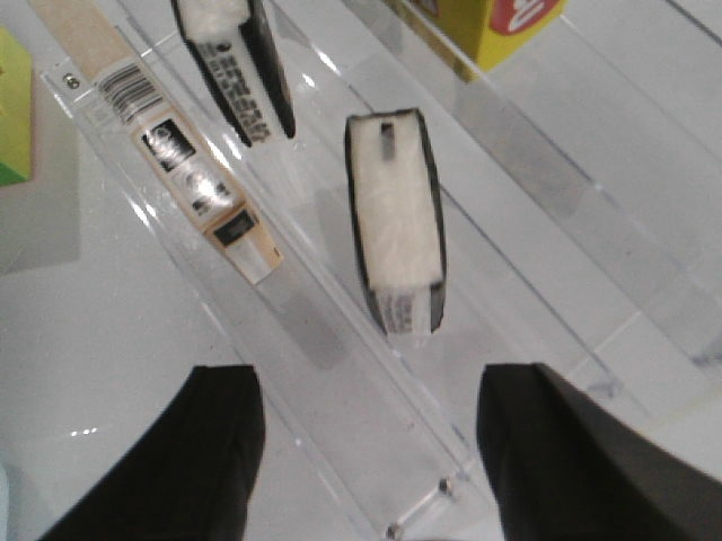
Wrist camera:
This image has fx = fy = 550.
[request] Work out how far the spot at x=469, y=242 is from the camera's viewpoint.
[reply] Roughly 31.0 cm.
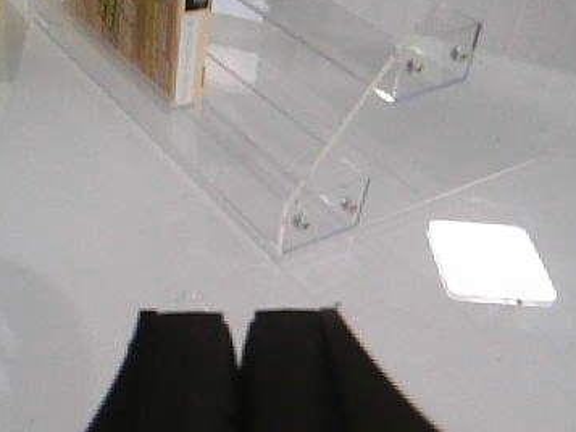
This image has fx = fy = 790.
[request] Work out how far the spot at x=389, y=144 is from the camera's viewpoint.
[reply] Roughly 48.9 cm.
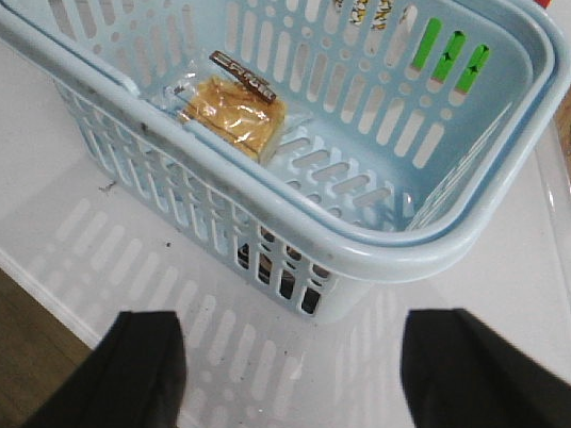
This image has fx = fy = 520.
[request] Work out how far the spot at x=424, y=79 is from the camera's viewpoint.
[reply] Roughly 39.2 cm.
